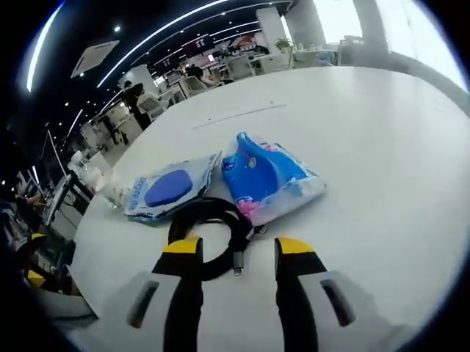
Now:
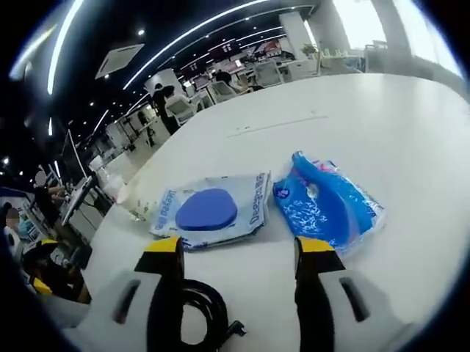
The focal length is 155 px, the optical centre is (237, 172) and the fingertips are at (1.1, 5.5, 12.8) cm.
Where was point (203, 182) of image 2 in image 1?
[167, 168]
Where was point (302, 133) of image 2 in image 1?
[257, 120]
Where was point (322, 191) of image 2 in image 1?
[259, 161]
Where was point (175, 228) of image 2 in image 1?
[144, 206]
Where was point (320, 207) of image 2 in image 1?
[256, 174]
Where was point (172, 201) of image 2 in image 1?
[143, 185]
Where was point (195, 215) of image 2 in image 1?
[159, 193]
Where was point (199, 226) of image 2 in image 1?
[162, 201]
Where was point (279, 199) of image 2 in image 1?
[225, 171]
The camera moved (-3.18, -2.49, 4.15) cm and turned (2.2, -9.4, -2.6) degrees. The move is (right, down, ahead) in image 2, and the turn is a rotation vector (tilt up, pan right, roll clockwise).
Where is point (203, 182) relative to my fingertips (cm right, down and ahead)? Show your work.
Same point in image 1: (167, 168)
Lens distortion: too large to triangulate
Depth by eye ≈ 28.1 cm
Right of the camera ≈ -6.4 cm
Down from the camera ≈ 1.9 cm
Offset = (right, down, depth) − fingertips = (-6.4, 1.9, 28.1) − (1.1, 5.5, 12.8) = (-7.5, -3.6, 15.3) cm
Between the fingers? no
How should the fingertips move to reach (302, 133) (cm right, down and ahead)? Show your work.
Same point in image 1: (257, 120)
Lens distortion: too large to triangulate
Depth by eye ≈ 31.2 cm
Right of the camera ≈ 14.3 cm
Down from the camera ≈ -8.7 cm
Offset = (right, down, depth) − fingertips = (14.3, -8.7, 31.2) − (1.1, 5.5, 12.8) = (13.2, -14.2, 18.4) cm
Between the fingers? no
